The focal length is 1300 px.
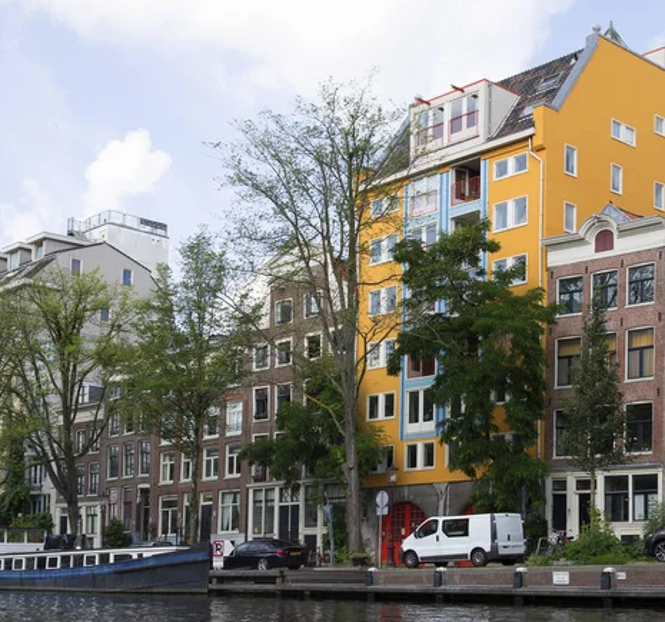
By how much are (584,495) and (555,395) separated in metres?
5.02

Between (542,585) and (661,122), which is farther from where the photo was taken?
(661,122)

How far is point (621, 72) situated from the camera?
70.7m

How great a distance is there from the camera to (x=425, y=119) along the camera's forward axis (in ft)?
238

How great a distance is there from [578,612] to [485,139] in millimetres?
35437

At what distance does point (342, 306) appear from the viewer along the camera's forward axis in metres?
57.6

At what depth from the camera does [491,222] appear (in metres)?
64.8

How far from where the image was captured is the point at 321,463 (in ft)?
223

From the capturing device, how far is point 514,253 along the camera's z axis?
6562 cm

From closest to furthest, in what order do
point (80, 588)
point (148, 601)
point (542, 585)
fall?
point (542, 585), point (148, 601), point (80, 588)

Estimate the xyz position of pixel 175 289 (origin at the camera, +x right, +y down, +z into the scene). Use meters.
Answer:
(-8.33, -1.14, 69.26)

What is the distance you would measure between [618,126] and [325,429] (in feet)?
74.9

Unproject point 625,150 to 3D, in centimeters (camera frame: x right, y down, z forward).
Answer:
(1599, -874, 7067)

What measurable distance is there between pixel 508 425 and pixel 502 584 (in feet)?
58.9

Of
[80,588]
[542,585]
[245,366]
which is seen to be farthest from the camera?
[245,366]

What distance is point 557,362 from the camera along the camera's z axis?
61.9 meters

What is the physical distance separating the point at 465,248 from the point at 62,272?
1091 inches

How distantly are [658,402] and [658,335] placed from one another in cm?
300

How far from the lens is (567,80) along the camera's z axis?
67.7 meters

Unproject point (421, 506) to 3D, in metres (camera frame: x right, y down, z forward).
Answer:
(4.65, 10.27, 68.06)

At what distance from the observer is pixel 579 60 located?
226ft

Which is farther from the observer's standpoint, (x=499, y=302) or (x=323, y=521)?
(x=323, y=521)

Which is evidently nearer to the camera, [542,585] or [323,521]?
[542,585]
